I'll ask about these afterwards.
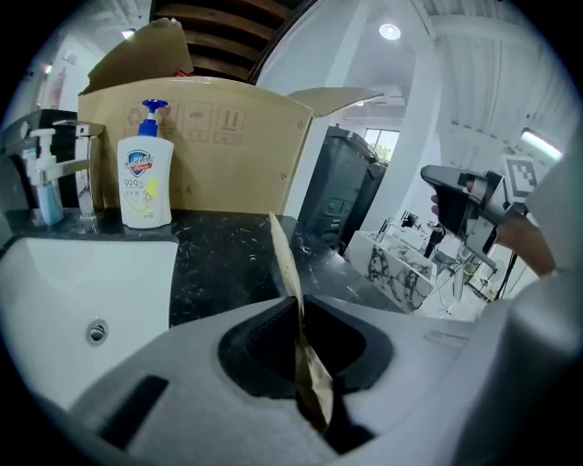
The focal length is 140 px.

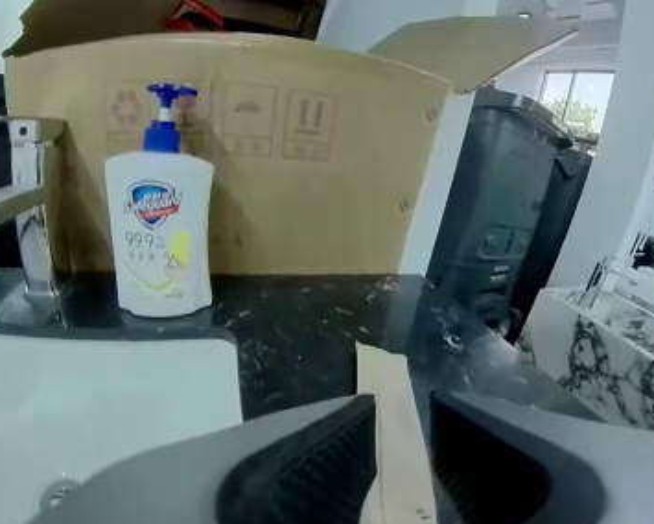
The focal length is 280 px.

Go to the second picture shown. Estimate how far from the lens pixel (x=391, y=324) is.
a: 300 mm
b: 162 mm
a
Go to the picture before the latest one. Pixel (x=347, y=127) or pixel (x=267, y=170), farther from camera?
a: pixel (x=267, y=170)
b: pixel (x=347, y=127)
b
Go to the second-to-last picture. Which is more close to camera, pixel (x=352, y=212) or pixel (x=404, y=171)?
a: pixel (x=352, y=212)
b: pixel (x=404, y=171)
b
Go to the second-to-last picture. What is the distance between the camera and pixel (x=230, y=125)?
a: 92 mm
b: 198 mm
b
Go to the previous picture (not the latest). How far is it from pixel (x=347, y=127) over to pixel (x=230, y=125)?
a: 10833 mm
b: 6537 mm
b
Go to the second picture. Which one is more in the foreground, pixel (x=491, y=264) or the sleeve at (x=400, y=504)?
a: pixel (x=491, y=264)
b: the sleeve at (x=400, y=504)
b
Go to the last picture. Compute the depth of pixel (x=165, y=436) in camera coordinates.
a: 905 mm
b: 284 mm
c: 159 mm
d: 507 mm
c
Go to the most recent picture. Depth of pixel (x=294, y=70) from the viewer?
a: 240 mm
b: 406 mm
a
